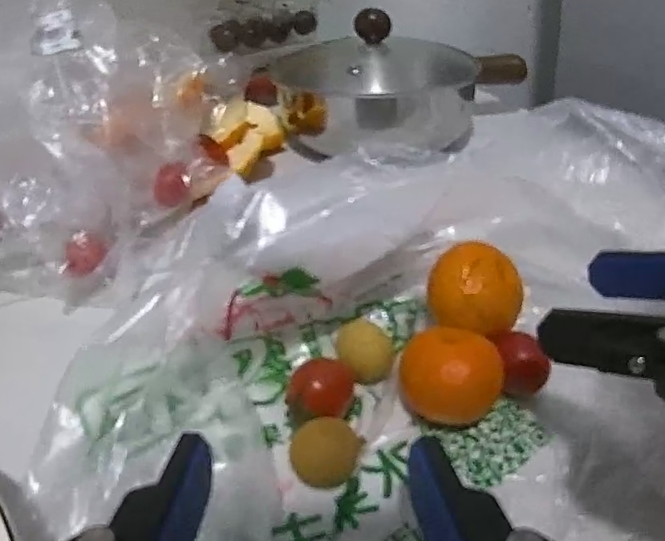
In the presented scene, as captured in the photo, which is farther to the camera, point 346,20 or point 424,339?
point 346,20

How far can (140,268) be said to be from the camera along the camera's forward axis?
0.903 ft

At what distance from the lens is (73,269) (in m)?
0.262

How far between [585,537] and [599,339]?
0.077 metres

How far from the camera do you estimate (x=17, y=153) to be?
0.233 meters

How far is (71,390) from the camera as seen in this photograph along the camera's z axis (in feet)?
0.529

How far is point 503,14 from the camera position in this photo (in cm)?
70.8

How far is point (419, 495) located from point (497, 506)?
0.025 metres

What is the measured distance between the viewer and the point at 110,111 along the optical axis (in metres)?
0.265

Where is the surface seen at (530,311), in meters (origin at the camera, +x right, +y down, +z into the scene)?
(0.097, 0.018, 0.227)

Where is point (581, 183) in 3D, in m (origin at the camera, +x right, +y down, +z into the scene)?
(0.112, -0.042, 0.201)

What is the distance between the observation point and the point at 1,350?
236 mm

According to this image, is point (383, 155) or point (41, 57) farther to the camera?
point (41, 57)

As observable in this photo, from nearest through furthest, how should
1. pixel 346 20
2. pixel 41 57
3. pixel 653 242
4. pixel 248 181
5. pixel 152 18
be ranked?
pixel 653 242 < pixel 41 57 < pixel 248 181 < pixel 152 18 < pixel 346 20

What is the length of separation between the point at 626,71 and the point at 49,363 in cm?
61.1

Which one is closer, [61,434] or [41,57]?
[61,434]

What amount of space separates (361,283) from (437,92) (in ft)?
0.586

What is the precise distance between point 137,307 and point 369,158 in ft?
0.339

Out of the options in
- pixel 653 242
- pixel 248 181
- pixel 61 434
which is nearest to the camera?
pixel 61 434

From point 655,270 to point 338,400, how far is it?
130mm

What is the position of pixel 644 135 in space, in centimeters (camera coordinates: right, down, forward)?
(14.2, -6.5, 18.6)

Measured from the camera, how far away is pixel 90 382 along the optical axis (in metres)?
0.164

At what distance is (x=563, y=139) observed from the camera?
201mm
